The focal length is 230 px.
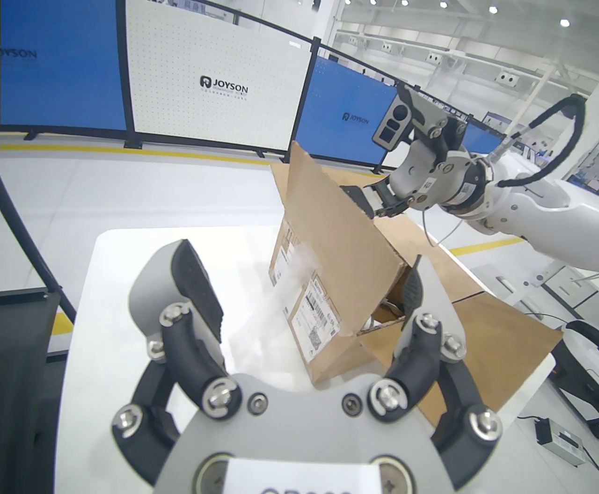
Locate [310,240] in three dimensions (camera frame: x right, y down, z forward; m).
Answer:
(0.008, -0.009, 0.301)

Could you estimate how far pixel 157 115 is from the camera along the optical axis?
1.880 meters

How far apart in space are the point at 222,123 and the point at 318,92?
1036mm

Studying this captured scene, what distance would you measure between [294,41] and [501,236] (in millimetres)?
3476

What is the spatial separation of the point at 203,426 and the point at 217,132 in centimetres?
257.7

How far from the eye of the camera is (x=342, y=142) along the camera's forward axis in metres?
2.811

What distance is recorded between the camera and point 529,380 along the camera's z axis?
0.468 m

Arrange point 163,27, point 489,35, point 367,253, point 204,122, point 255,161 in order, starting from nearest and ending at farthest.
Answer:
1. point 367,253
2. point 163,27
3. point 204,122
4. point 255,161
5. point 489,35

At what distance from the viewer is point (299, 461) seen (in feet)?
0.161

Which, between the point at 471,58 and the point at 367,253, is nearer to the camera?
the point at 367,253

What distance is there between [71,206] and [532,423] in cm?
295.1

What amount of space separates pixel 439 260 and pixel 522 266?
3109mm

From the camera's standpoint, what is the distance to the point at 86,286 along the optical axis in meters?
0.348

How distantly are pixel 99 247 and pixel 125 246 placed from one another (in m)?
0.043

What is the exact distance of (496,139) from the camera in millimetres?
4001

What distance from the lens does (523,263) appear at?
8.486 feet

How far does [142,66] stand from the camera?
161.1cm

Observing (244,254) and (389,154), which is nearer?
(244,254)

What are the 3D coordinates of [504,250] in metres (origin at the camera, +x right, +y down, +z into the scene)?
(2.471, 0.046, 2.652)

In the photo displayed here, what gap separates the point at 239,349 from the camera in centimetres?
35.4

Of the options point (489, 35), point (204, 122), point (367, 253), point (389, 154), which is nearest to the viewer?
point (367, 253)

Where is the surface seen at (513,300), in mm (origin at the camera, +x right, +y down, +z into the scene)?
(1378, 354, 1402)

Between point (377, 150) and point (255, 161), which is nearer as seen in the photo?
point (255, 161)
